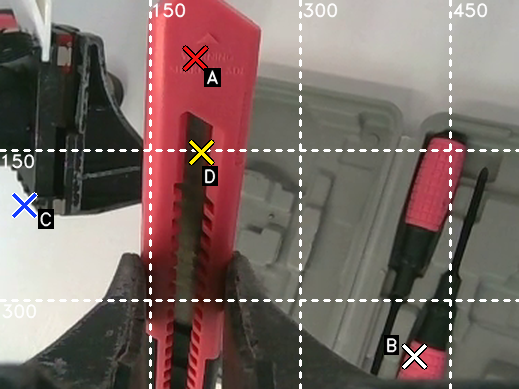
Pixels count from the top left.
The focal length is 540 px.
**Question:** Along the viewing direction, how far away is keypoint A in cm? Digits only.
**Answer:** 10.7

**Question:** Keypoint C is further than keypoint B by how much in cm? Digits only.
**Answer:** 13.4

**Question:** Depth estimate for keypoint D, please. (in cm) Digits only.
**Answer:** 11.9

